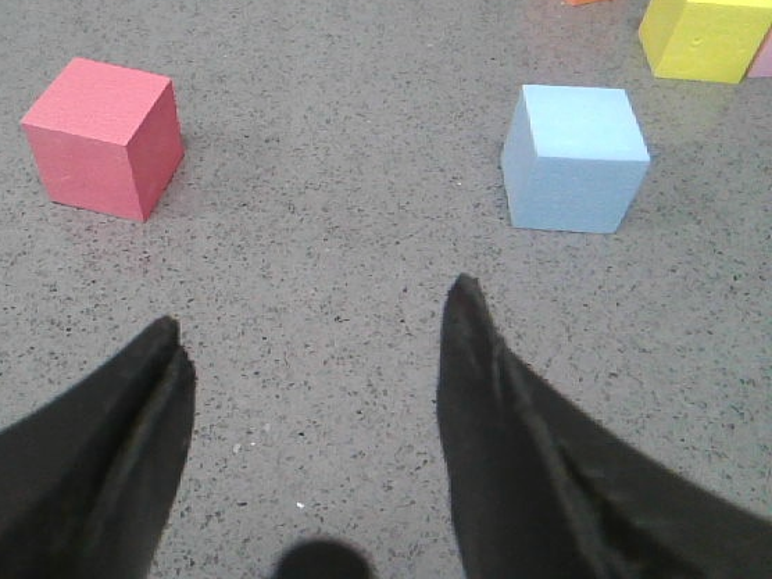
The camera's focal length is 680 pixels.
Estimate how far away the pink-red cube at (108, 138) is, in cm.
38.8
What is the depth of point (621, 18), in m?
0.552
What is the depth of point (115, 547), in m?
0.083
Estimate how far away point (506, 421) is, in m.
0.092
